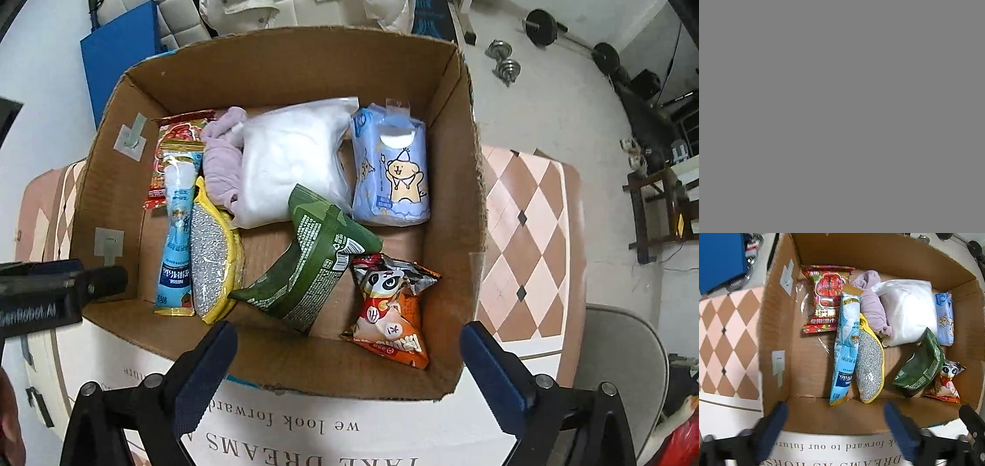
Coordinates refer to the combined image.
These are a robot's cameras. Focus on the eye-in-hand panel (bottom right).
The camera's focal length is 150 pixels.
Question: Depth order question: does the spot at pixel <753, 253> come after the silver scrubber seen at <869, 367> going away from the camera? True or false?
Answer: true

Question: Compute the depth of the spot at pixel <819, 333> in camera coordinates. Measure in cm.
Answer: 23.8 centimeters

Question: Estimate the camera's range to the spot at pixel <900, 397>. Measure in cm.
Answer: 25.1 centimeters

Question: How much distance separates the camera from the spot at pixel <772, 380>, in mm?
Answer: 160 millimeters

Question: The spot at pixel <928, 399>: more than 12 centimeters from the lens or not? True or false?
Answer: true

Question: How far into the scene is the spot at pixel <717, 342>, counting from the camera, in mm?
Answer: 224 millimeters

